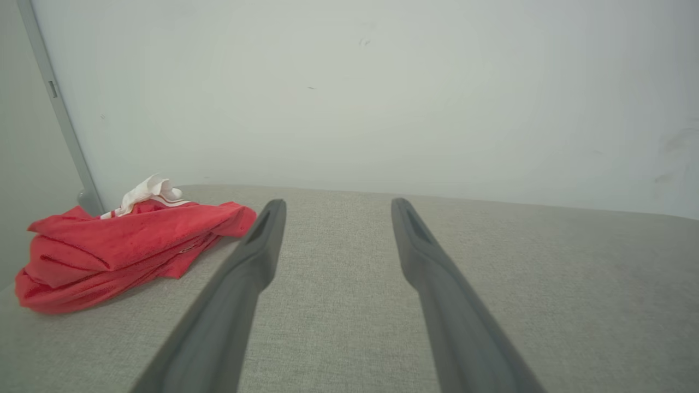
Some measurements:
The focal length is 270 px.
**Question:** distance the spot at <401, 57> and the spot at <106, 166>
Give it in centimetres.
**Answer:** About 78.7 centimetres

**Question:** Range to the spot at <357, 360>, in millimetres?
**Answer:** About 212 millimetres

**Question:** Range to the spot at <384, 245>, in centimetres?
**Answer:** About 33.9 centimetres

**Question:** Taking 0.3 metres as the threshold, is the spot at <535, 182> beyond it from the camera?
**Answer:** Yes

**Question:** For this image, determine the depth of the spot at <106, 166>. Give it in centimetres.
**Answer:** About 68.8 centimetres

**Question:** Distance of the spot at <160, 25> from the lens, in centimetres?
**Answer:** About 53.0 centimetres

